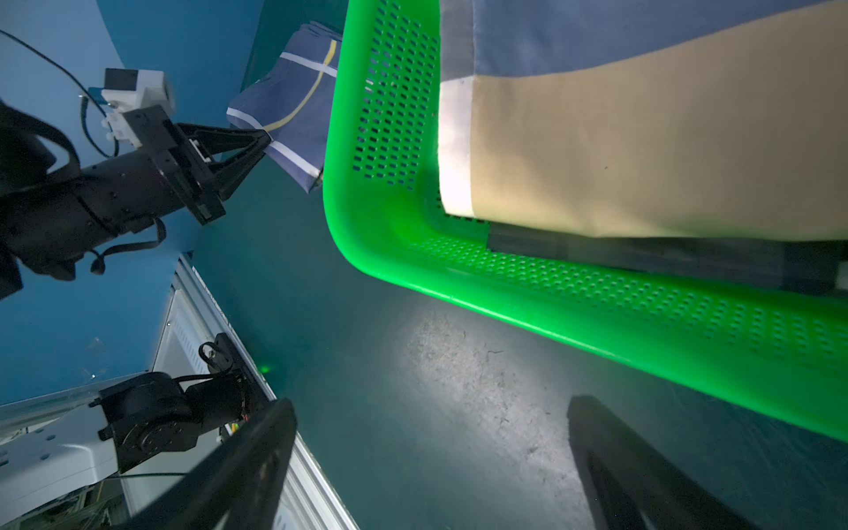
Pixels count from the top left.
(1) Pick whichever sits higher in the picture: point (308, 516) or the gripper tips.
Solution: the gripper tips
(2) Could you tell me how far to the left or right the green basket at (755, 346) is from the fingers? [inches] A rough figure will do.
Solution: 5 in right
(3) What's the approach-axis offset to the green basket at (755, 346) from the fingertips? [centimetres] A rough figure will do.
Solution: 3 cm
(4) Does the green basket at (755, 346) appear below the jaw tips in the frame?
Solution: no
